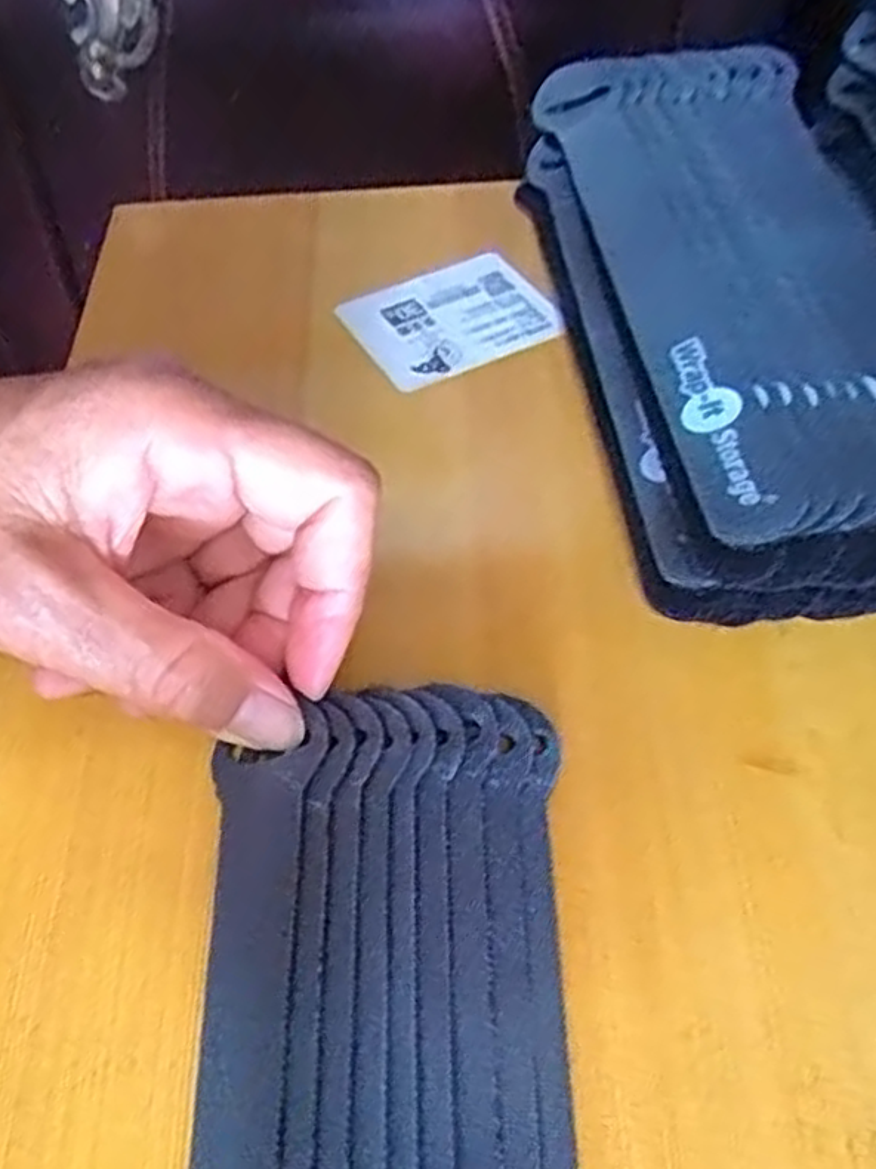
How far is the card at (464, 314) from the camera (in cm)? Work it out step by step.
Edge pixels: (364, 354), (540, 290)
Actual span ~ 5.9 cm
Span in the image = sqrt((540 - 364)**2 + (354 - 290)**2) = 187 px
Focal length ~ 980 px
Distance = focal length * actual span / span in the image = 980 * 5.9 / 187 = 30.9 cm
